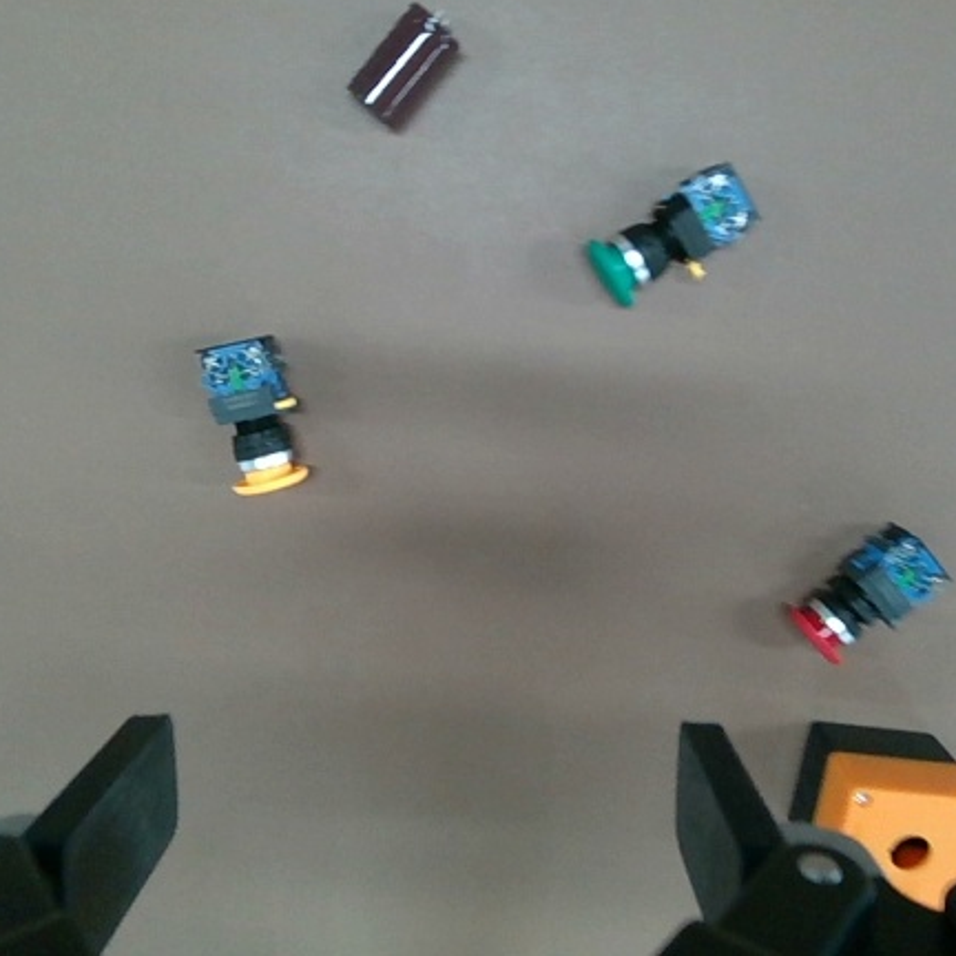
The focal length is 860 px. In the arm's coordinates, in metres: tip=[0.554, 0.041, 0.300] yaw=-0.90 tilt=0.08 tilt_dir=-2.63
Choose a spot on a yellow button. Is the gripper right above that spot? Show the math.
Yellow button: at (253, 432)
Where the gripper would land: (471, 431)
Error right in the picture: about -0.110 m
Error up in the picture: about 0.006 m
Picture right, in the arm's axes = (cos(yaw), sin(yaw)) = (cos(-0.90), sin(-0.90)) = (0.622, -0.783)
Picture up, in the arm's axes = (-sin(yaw), cos(yaw)) = (0.783, 0.622)
Move = error right * picture right + error up * picture up = -0.110 * (0.622, -0.783) + 0.006 * (0.783, 0.622) = (-0.064, 0.090) m
Target = tip + move = (0.554, 0.041) + (-0.064, 0.090) = (0.490, 0.131) m
Length of the move = sqrt((-0.064)^2 + 0.090^2) = 0.110 m
Lined up (within 0.02 m)? 0.110 >= 0.02, so no
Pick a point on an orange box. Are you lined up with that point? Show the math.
Orange box: at (895, 806)
Where the gripper would land: (471, 431)
Error right in the picture: about 0.218 m
Error up in the picture: about -0.189 m
Picture right, in the arm's axes = (cos(yaw), sin(yaw)) = (cos(-0.90), sin(-0.90)) = (0.622, -0.783)
Picture up, in the arm's axes = (-sin(yaw), cos(yaw)) = (0.783, 0.622)
Move = error right * picture right + error up * picture up = 0.218 * (0.622, -0.783) + (-0.189) * (0.783, 0.622) = (-0.012, -0.288) m
Target = tip + move = (0.554, 0.041) + (-0.012, -0.288) = (0.542, -0.247) m
Length of the move = sqrt((-0.012)^2 + (-0.288)^2) = 0.288 m
Lined up (within 0.02 m)? 0.288 >= 0.02, so no
